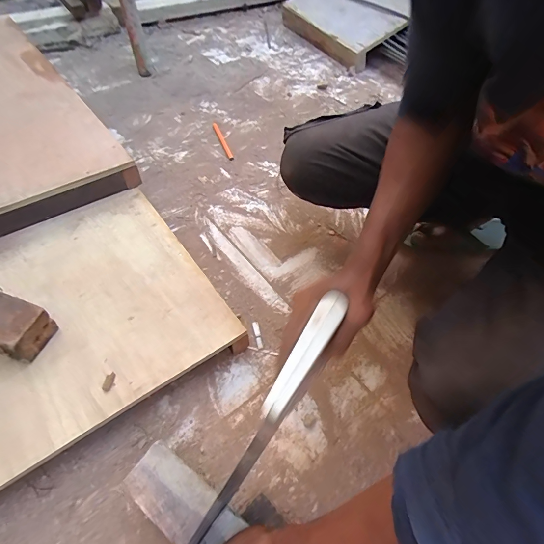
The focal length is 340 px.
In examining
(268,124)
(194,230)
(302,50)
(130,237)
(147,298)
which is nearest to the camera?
(147,298)

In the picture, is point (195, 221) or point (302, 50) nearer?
point (195, 221)

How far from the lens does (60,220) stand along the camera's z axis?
0.60m

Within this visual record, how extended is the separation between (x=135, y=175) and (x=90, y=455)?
0.47 metres

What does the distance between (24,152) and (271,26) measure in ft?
3.76

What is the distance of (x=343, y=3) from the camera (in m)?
1.24

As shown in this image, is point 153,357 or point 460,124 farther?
point 153,357

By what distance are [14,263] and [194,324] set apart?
31.4 cm

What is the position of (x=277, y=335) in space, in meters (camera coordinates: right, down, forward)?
(0.009, 0.104, 0.558)

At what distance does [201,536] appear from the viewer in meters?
0.33

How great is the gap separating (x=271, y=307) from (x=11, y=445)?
38.4cm

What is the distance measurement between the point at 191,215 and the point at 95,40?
3.082 feet

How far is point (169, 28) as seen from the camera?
4.260 feet

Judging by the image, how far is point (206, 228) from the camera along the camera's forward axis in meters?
0.68

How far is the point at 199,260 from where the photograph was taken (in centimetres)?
63.1

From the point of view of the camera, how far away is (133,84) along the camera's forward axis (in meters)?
1.05

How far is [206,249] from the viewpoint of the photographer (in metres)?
0.65

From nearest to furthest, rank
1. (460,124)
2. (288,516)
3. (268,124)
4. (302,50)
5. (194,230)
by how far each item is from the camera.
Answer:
(460,124), (288,516), (194,230), (268,124), (302,50)

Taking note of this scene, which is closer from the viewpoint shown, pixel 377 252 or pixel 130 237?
pixel 377 252

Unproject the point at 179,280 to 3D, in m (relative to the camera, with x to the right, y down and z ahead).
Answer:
(-0.149, 0.014, 0.545)

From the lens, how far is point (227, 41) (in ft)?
4.12

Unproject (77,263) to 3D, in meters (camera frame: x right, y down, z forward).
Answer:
(-0.314, -0.013, 0.548)

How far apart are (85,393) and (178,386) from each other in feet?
0.40
